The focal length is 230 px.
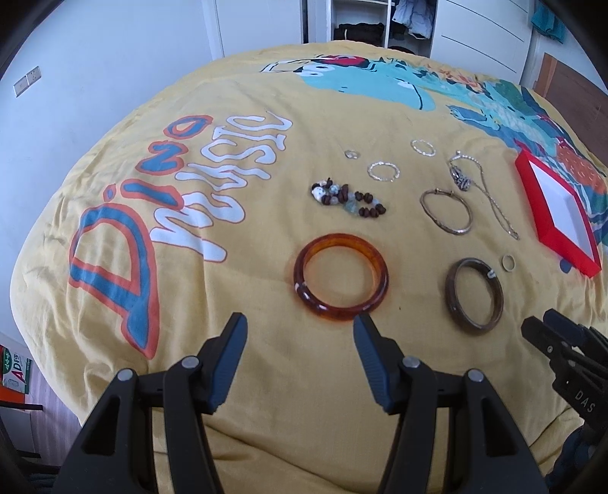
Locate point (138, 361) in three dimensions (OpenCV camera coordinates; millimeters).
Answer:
(-135, 87, 144)

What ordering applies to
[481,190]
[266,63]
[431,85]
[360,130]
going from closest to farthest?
[481,190] < [360,130] < [431,85] < [266,63]

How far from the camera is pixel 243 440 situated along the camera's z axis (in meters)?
0.119

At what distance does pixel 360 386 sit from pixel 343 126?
337 mm

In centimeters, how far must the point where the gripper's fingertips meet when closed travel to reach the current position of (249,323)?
5.2

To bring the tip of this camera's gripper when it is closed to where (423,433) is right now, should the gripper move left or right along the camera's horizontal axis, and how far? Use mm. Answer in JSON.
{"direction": "right", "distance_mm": 32}

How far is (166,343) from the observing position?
15.3cm

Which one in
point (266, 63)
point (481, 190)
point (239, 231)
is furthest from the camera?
point (266, 63)

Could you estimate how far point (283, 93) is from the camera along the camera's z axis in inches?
15.12

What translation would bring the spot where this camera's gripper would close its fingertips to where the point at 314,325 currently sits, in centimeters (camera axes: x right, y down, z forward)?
(1.0, 1.5, 3.4)

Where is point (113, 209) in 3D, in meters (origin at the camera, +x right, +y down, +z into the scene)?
(-0.253, -0.063, 0.234)

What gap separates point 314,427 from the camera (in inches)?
4.88

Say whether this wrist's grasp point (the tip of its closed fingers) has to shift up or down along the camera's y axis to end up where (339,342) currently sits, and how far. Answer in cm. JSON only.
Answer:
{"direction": "down", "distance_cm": 2.7}

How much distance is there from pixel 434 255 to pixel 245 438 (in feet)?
0.725

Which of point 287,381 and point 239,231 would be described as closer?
point 287,381

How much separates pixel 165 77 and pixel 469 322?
6.916 feet

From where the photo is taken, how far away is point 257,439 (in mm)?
119

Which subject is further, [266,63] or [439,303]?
[266,63]

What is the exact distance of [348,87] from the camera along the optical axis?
404mm

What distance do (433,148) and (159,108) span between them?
25.04 inches

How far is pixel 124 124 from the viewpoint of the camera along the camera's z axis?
430 millimetres

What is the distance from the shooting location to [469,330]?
15.6 centimetres

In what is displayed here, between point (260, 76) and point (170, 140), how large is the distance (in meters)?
0.329

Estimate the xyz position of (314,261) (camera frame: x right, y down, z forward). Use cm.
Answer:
(1.1, 0.4, 19.3)

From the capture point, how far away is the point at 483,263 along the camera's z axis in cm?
18.2
